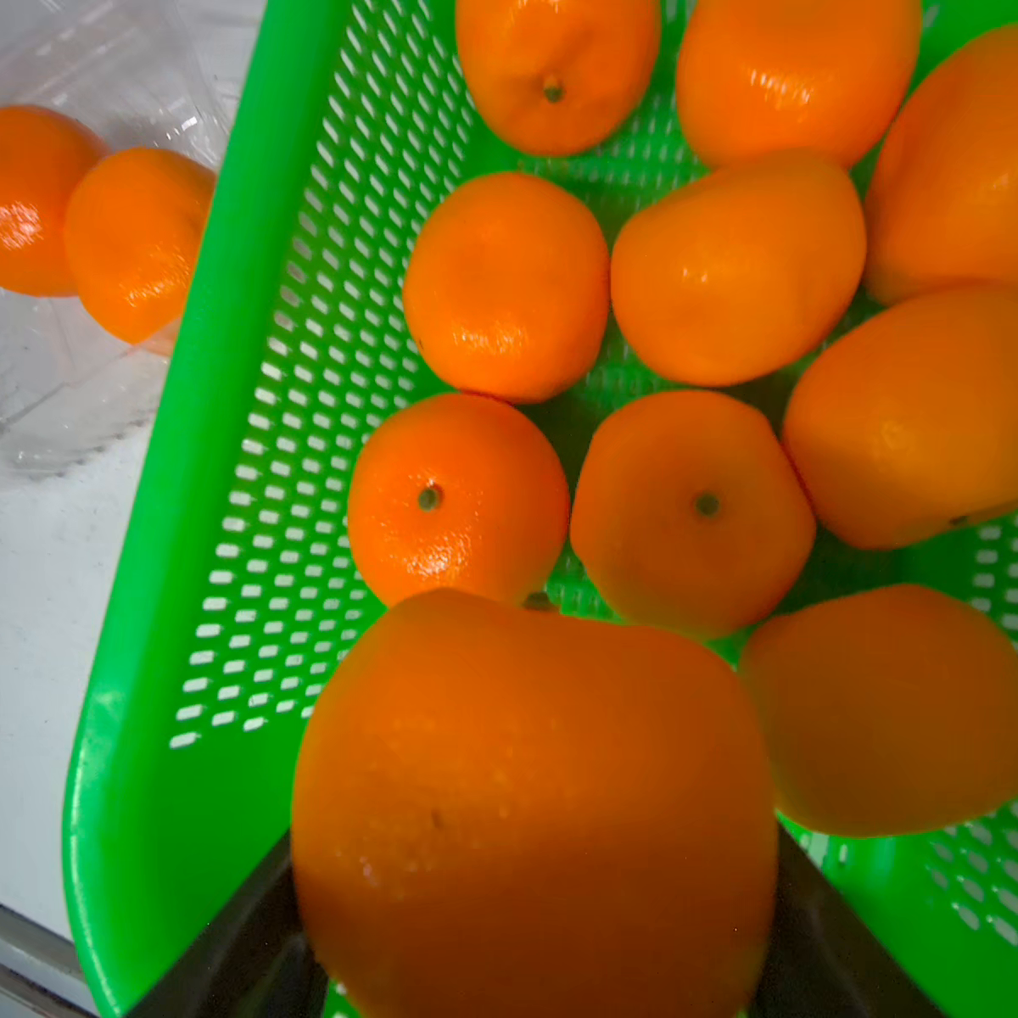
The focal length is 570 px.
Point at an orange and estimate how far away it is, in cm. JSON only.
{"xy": [536, 825], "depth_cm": 6.5}
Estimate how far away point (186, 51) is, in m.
0.30
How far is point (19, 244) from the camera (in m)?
0.23
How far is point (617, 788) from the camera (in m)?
0.07
